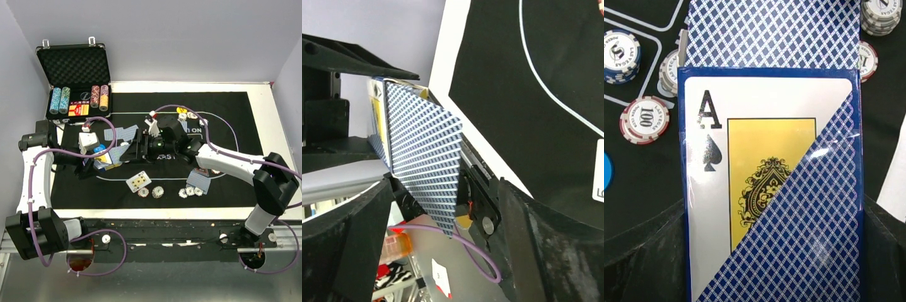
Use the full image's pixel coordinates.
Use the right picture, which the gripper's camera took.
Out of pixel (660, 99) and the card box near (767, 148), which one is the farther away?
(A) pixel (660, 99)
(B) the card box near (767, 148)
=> A
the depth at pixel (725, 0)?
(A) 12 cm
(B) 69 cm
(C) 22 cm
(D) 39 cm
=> A
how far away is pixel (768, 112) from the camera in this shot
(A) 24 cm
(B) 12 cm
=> B
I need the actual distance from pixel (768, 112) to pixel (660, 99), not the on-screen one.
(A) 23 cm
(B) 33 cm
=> A
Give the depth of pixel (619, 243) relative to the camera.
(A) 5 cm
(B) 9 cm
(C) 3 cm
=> B
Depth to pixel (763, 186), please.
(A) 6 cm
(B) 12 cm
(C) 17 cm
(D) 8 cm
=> B
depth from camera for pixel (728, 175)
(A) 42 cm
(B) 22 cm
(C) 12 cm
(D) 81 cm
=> C
